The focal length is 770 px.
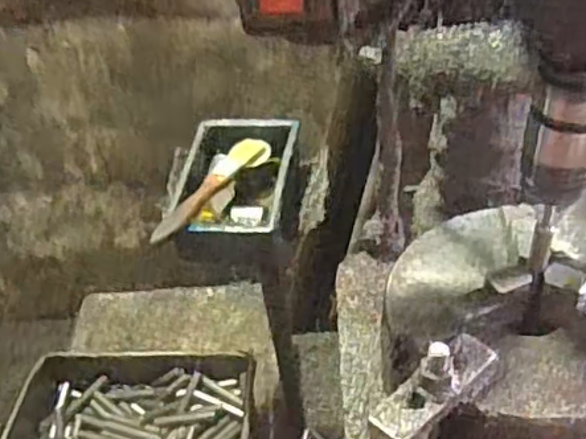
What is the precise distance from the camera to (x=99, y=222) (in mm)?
1757

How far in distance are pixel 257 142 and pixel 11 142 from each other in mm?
1010

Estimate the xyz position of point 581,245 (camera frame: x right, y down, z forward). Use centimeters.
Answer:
(20.6, 2.0, 55.2)

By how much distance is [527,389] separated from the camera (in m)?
0.47

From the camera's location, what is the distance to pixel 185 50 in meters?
1.44

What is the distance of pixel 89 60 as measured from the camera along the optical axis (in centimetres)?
145.9

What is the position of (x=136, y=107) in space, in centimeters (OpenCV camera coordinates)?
(-30.5, -21.2, 153.9)

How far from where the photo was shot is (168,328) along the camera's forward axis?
1154 mm

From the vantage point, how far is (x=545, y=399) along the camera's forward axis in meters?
0.47

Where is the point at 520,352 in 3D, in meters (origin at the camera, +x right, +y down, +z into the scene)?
(0.149, 0.088, 0.498)

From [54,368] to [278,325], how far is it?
0.74m

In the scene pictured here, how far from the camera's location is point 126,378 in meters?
0.99

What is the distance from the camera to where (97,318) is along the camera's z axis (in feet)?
3.90

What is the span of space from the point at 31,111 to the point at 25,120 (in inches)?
0.90

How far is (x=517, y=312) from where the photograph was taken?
51.0cm
